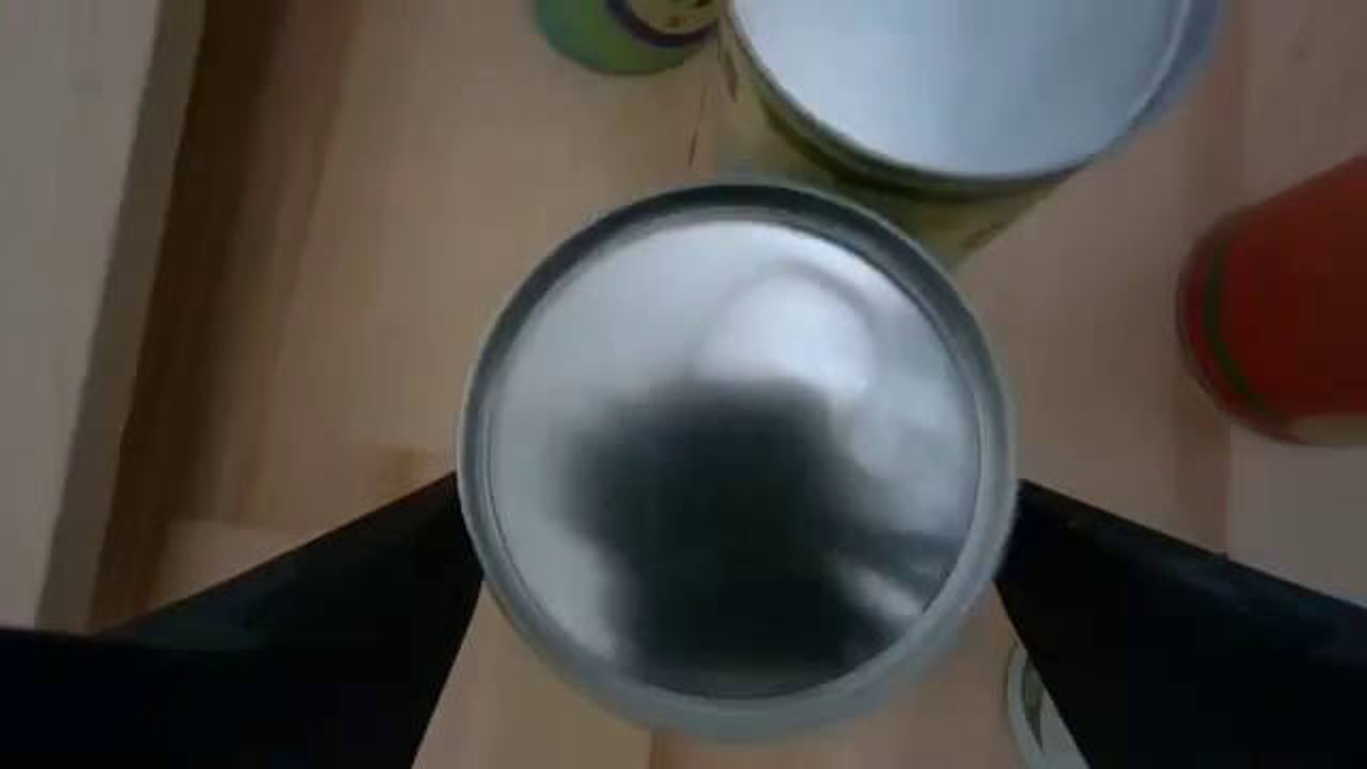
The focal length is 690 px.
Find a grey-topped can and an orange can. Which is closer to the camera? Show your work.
Grey-topped can: pixel (737, 460), depth ≈ 8.4 cm
Orange can: pixel (1274, 276), depth ≈ 15.4 cm
Compare the depths: 8.4 < 15.4
Closer to the camera: grey-topped can
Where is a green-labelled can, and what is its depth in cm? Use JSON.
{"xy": [624, 35], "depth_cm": 17.7}
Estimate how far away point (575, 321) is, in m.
0.088
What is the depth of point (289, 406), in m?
0.185
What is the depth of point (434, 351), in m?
0.187
